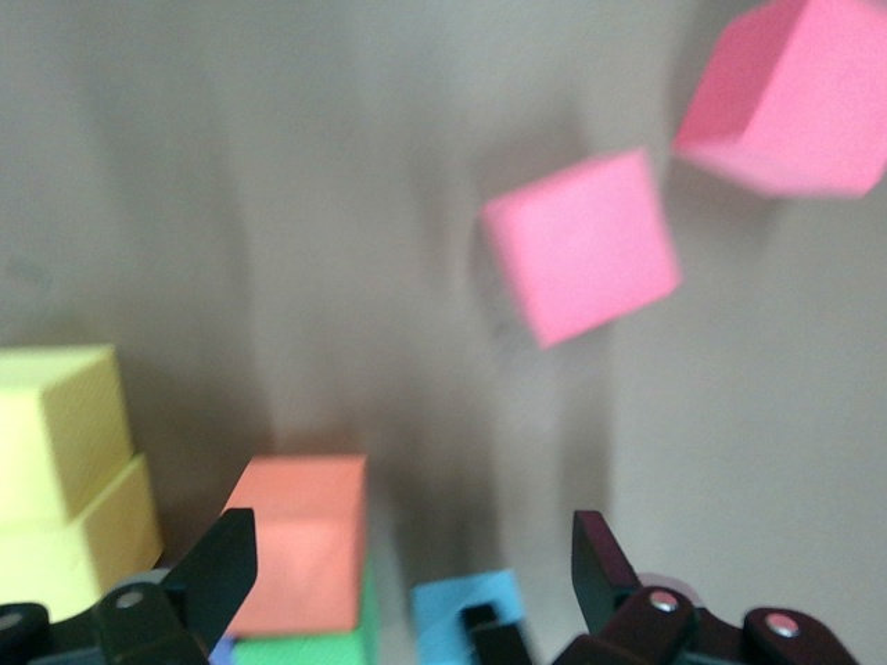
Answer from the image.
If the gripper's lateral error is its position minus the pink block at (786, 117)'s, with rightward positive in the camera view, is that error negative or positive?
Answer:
negative
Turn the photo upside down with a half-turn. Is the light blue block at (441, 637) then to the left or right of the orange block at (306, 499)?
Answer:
left
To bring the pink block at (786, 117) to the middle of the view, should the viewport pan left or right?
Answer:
right
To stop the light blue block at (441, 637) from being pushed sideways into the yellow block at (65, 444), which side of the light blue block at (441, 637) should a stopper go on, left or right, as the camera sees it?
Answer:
left
